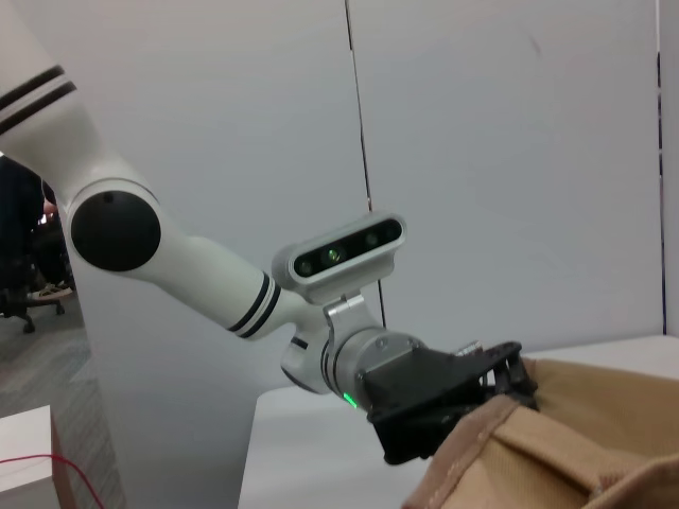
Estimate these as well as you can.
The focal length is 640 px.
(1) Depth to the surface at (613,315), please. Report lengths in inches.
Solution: 35.2 inches.
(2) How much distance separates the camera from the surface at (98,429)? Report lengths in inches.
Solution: The depth is 97.0 inches.
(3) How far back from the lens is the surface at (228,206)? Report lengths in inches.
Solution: It's 32.2 inches away.
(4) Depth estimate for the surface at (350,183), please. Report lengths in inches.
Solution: Close to 32.4 inches.
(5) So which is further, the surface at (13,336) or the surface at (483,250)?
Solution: It's the surface at (13,336).
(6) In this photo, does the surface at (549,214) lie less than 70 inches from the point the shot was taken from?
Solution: Yes.
